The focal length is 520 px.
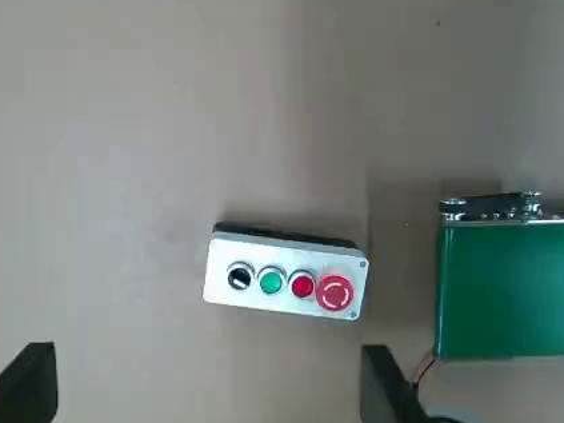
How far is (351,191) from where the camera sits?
612mm

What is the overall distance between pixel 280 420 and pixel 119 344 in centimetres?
22.5

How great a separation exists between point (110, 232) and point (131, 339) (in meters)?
0.14

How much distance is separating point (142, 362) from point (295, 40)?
0.42 metres

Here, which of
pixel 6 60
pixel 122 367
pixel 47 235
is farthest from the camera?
pixel 122 367

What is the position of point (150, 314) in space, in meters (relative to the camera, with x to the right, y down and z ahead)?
(-0.160, 0.124, 0.623)

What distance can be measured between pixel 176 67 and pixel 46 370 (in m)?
0.48

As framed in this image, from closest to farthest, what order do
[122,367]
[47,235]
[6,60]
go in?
[6,60]
[47,235]
[122,367]

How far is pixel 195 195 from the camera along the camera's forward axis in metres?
0.60

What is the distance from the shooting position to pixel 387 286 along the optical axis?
0.64 meters

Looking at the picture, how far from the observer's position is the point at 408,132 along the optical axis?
0.60 metres

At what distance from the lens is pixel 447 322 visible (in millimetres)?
589

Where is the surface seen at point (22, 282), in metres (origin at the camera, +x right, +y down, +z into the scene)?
(-0.312, 0.085, 0.601)

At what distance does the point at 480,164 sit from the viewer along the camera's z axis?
619 millimetres

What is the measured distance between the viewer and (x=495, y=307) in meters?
0.59

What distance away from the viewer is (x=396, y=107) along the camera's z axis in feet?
1.95

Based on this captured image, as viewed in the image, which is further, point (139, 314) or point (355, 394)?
point (355, 394)

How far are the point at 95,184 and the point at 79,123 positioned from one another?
0.238 feet

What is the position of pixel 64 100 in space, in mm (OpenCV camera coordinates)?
(-245, -125, 559)

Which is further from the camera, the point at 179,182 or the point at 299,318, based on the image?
the point at 299,318

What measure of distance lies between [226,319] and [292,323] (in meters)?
0.08

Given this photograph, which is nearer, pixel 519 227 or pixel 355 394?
pixel 519 227

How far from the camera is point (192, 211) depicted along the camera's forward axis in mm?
600
